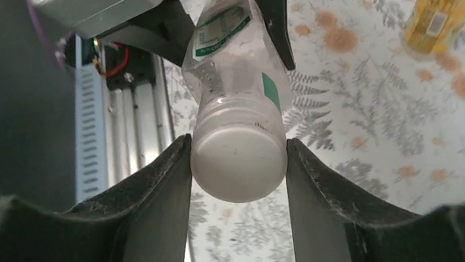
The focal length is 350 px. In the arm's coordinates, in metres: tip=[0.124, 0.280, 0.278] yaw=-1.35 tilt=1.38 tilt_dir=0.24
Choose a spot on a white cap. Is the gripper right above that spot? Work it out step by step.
White cap: pixel (238, 158)
Going straight down, the gripper lands at: (240, 144)
Error right in the image: about 0.001 m
Error up in the image: about -0.010 m
Image right, in the arm's axes = (cos(yaw), sin(yaw)) = (cos(-1.35), sin(-1.35)) = (0.219, -0.976)
Image up, in the arm's axes = (-sin(yaw), cos(yaw)) = (0.976, 0.219)
Move = error right * image right + error up * image up = 0.001 * (0.219, -0.976) + (-0.010) * (0.976, 0.219) = (-0.010, -0.003) m
New position = tip + move = (0.124, 0.280) + (-0.010, -0.003) = (0.114, 0.277) m
Length of the move = sqrt((-0.010)^2 + (-0.003)^2) = 0.010 m
Lined up (within 0.02 m)? 0.010 < 0.02, so yes
